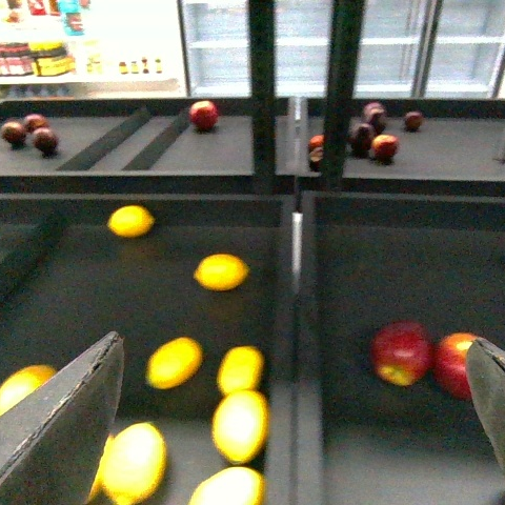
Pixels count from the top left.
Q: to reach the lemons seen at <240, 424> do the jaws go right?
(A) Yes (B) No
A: (B)
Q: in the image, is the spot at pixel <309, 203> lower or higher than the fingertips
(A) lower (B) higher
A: (B)
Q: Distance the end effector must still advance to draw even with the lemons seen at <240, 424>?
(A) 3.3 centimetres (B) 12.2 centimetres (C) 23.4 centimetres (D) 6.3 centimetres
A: (C)
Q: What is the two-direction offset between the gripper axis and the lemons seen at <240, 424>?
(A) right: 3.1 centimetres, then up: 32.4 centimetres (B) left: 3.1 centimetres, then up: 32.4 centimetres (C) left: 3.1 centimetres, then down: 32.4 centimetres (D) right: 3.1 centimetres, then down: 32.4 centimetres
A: (C)
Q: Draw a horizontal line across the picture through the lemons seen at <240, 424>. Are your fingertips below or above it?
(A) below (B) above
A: (B)
